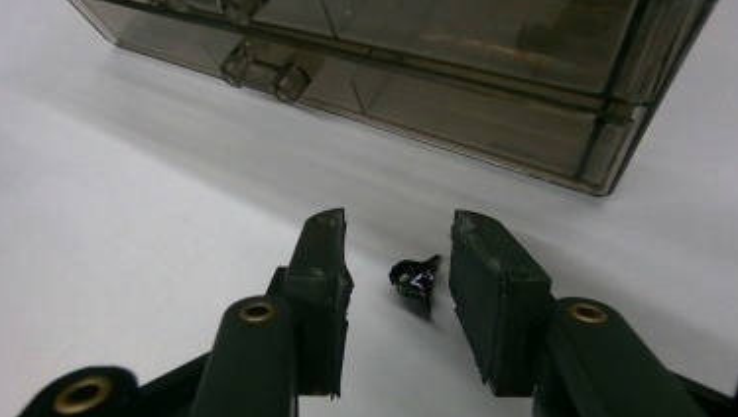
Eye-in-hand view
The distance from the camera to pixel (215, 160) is 165 mm.
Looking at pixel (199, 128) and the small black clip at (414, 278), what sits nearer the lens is the small black clip at (414, 278).
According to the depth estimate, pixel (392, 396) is 112 mm from the camera.
